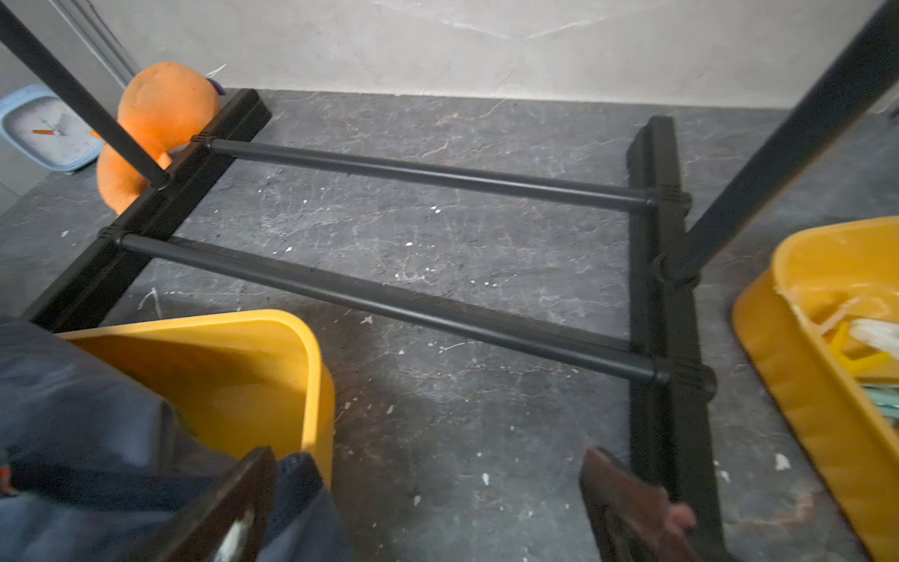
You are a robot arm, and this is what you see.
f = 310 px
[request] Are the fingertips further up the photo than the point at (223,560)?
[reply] Yes.
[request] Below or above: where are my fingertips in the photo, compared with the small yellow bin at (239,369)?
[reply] Below.
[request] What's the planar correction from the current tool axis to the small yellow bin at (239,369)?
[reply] Left: 0.162 m and down: 0.088 m.
